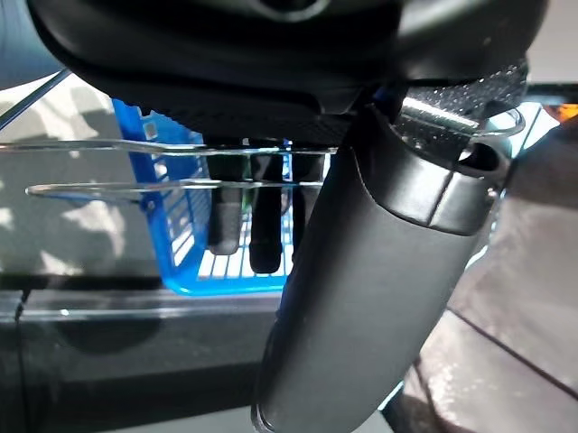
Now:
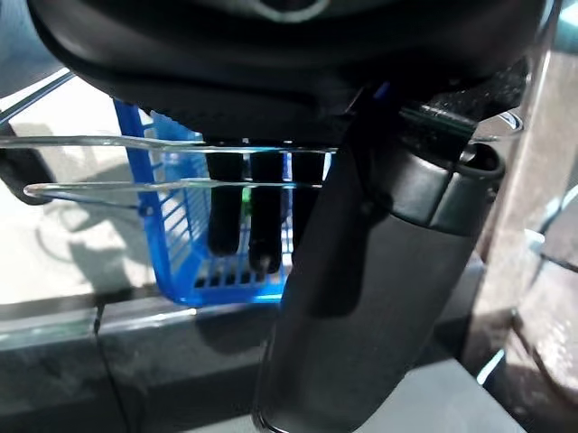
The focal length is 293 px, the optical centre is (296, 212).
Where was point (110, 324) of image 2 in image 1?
[37, 311]
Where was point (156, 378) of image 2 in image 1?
[72, 375]
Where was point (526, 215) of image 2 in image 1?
hidden
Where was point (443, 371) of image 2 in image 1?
hidden
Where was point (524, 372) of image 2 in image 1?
[416, 403]
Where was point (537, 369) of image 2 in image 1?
[426, 401]
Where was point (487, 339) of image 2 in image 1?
hidden
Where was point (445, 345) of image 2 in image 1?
hidden
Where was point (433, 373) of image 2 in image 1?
hidden
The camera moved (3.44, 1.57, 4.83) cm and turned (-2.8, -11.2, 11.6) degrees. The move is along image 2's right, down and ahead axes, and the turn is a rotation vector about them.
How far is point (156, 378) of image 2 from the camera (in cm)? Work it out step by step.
In image 1: (72, 375)
Lens distortion: small
Corrected for the turn = (72, 375) rotated by (2.8, 11.2, -11.6) degrees = (185, 372)
Shift in x = 185 - 156 = 29 px
Pixels from centre = 185 - 296 = -111 px
Depth = (focal length * move right - pixels from centre * move ahead) / shift = (293 * 3.44 - (-111) * 4.83) / 29 = (1007.92 - (-536.13)) / 29 = 1544.05 / 29 = 53.2 cm
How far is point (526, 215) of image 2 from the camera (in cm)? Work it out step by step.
In image 1: hidden, so can't triangulate
Depth ~ 59.2 cm
